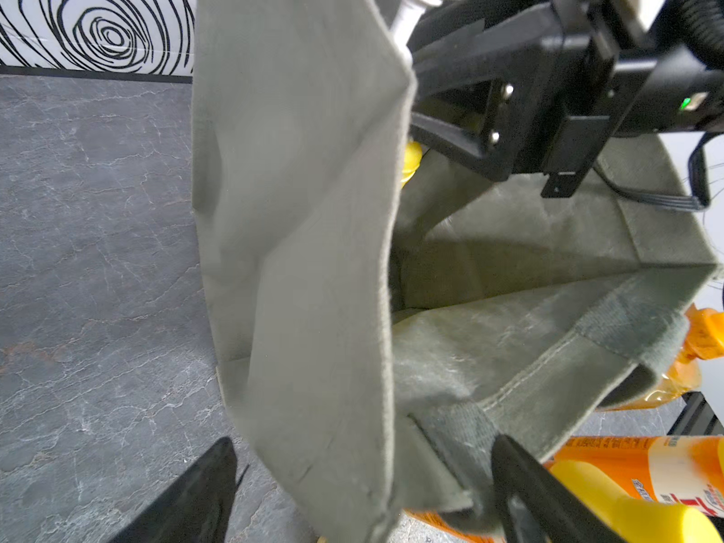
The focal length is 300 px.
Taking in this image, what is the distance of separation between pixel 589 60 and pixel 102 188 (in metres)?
0.407

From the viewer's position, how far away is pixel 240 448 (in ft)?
0.892

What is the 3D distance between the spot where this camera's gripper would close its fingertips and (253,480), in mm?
232

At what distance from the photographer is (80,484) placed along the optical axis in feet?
0.744

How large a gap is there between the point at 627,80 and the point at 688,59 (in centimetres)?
4.1

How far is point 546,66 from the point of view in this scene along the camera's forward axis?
0.364 feet

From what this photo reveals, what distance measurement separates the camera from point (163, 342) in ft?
0.926

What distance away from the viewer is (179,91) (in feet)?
1.310

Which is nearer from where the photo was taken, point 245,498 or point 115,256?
point 245,498

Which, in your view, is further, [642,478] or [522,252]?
[642,478]

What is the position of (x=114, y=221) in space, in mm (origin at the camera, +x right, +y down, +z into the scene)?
(-250, -47, 308)

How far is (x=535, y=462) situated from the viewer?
0.259 feet

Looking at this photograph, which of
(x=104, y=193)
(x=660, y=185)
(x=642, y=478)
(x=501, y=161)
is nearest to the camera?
(x=501, y=161)

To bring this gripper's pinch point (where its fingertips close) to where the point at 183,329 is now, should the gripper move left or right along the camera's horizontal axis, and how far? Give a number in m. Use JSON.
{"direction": "left", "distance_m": 0.173}

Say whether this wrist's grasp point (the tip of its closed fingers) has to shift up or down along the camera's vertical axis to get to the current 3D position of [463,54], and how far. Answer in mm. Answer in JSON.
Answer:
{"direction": "up", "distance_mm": 132}

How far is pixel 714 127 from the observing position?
13.3 cm

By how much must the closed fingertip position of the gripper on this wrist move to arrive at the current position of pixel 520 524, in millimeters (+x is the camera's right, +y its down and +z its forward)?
(41, 11, -16)

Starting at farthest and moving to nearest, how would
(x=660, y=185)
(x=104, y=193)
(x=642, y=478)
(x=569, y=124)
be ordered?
(x=104, y=193)
(x=642, y=478)
(x=660, y=185)
(x=569, y=124)

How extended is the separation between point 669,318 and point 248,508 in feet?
1.032

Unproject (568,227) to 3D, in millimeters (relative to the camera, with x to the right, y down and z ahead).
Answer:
(148, -29, 217)

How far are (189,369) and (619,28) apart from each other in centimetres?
34.9

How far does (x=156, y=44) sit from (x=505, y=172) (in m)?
0.479

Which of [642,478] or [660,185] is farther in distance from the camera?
[642,478]

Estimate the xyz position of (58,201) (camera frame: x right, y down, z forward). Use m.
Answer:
(-0.295, -0.064, 0.296)

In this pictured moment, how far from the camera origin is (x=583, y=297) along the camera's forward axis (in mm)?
163

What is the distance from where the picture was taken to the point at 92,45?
0.373m

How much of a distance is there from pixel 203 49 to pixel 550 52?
153mm
